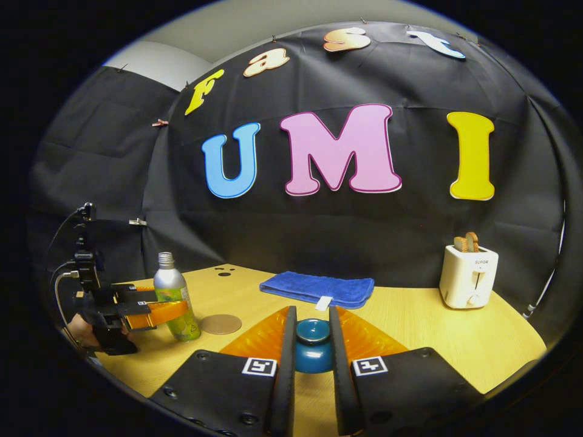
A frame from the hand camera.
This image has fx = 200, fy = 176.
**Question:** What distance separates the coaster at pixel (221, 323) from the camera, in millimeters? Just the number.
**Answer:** 390

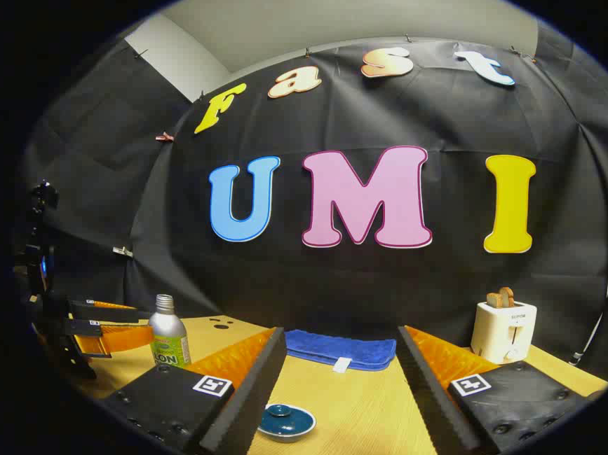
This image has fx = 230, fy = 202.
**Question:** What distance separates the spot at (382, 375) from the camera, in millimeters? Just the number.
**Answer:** 390

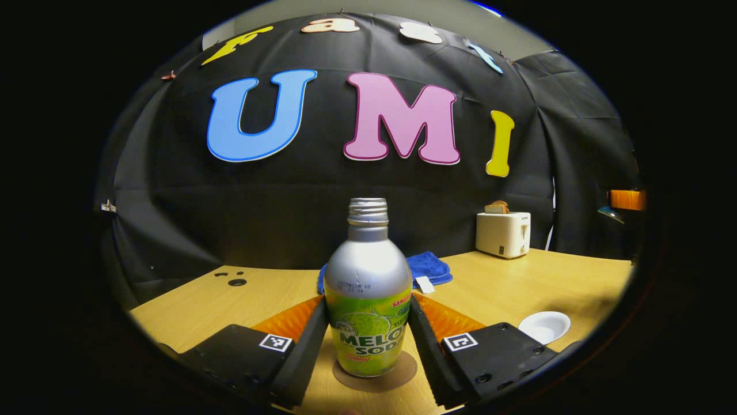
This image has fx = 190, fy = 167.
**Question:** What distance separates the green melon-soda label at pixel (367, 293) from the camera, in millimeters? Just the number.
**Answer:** 92

